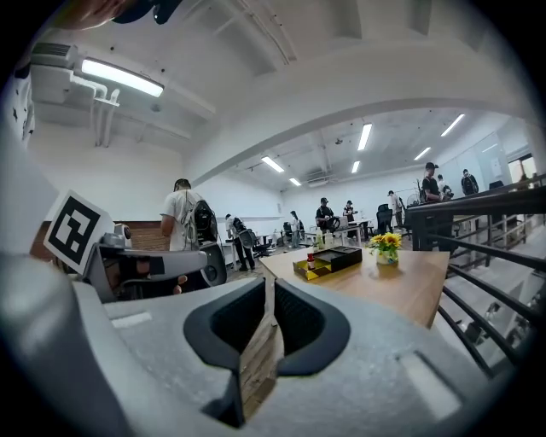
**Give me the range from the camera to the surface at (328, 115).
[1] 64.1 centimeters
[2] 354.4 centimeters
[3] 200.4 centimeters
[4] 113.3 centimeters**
[4] 113.3 centimeters

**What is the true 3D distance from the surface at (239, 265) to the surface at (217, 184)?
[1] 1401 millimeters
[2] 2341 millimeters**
[2] 2341 millimeters

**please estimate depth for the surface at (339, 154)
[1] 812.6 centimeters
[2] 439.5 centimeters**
[2] 439.5 centimeters

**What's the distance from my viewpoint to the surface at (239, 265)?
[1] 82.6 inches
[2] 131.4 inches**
[2] 131.4 inches

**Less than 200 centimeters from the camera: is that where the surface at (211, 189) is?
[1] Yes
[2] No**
[2] No

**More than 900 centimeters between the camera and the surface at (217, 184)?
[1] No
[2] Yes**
[1] No

